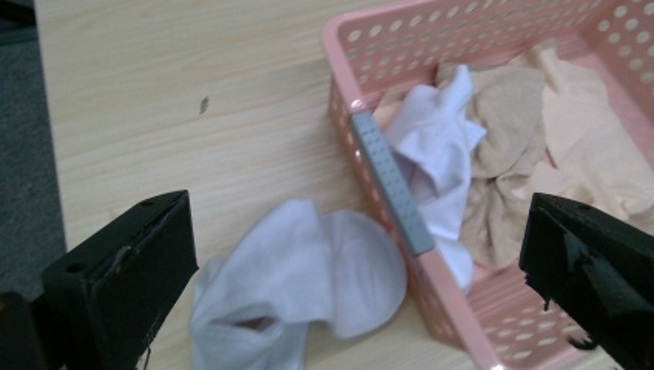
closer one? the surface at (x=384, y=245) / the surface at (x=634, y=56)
the surface at (x=384, y=245)
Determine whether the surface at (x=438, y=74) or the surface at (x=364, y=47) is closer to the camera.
the surface at (x=364, y=47)
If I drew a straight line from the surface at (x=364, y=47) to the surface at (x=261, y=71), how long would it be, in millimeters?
99 mm
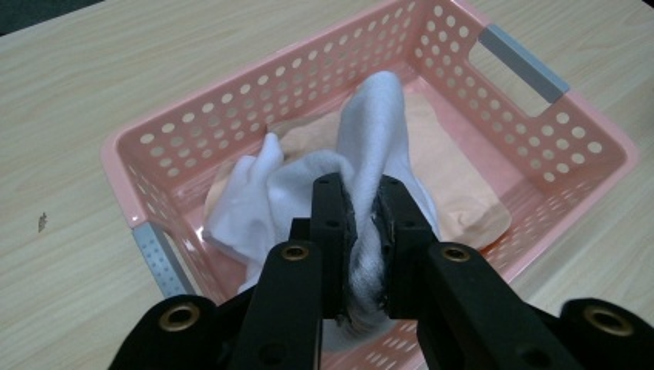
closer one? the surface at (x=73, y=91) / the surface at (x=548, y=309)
the surface at (x=548, y=309)
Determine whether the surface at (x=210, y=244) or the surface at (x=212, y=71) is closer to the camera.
the surface at (x=210, y=244)
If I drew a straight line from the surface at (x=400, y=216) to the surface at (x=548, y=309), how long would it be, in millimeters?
258 mm
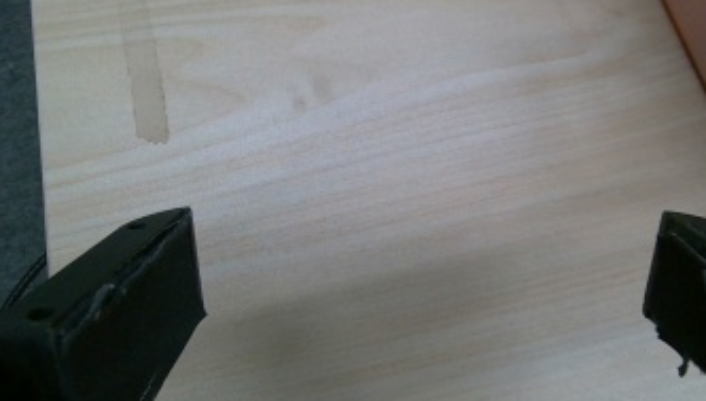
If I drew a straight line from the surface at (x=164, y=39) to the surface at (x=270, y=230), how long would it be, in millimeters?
72 mm
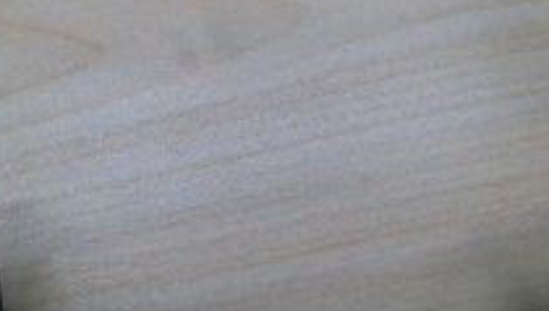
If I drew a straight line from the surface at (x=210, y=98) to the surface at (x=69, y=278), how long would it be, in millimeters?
43 mm
